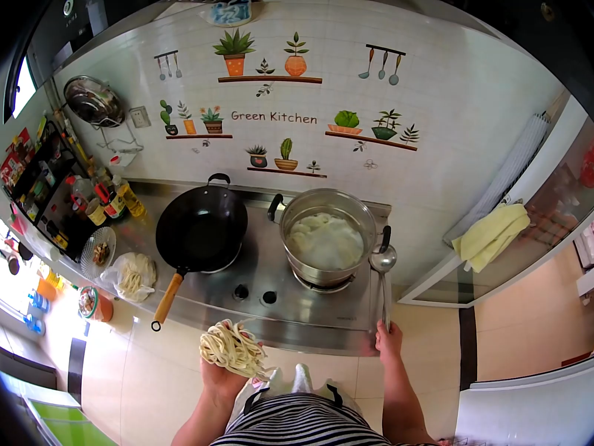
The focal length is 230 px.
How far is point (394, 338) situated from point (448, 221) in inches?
23.88

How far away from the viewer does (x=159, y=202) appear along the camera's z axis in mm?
1224

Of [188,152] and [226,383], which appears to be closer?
[226,383]

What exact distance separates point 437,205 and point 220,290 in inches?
33.79

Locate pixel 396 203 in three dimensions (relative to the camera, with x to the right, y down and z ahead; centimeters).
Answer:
(37.5, -7.5, 80.3)

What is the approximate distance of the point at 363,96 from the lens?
50.1cm

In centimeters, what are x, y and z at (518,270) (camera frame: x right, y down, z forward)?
(148.2, 32.3, 96.3)

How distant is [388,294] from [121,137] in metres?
1.184

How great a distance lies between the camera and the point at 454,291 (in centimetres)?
140.1

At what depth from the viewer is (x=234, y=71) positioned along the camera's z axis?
48.3 centimetres

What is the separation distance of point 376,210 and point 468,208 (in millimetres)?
387

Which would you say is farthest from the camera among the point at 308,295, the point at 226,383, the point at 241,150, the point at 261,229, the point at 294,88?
the point at 261,229

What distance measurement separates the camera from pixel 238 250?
72.5 cm

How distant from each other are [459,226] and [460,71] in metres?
0.652

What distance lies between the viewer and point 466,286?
1.510 m

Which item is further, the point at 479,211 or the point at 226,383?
the point at 479,211

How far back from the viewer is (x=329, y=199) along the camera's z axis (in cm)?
68.1

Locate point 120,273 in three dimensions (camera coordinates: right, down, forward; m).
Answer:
(-0.660, 0.181, 0.645)

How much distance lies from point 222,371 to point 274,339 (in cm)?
44.6

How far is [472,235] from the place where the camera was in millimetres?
628

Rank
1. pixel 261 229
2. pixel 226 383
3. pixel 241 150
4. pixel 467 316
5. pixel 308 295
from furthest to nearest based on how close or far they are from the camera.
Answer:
pixel 467 316 → pixel 261 229 → pixel 308 295 → pixel 241 150 → pixel 226 383

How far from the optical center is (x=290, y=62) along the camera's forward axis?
0.454 metres

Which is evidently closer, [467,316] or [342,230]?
[342,230]
